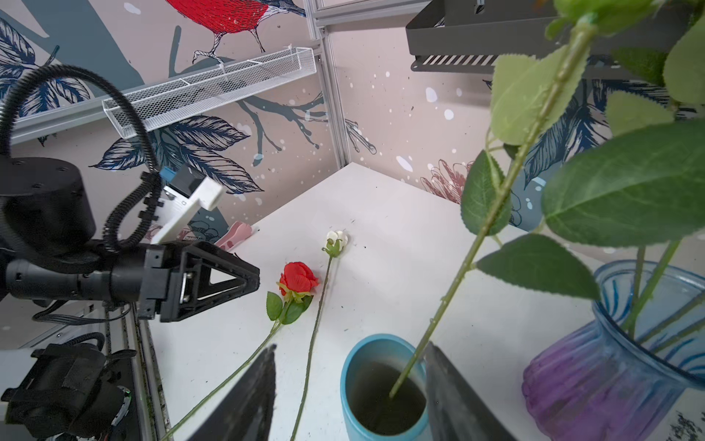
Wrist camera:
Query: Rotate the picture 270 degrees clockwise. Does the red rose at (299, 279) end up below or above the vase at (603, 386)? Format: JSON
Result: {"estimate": "below"}
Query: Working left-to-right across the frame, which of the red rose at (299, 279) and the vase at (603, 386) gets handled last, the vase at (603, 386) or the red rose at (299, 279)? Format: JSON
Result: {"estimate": "the vase"}
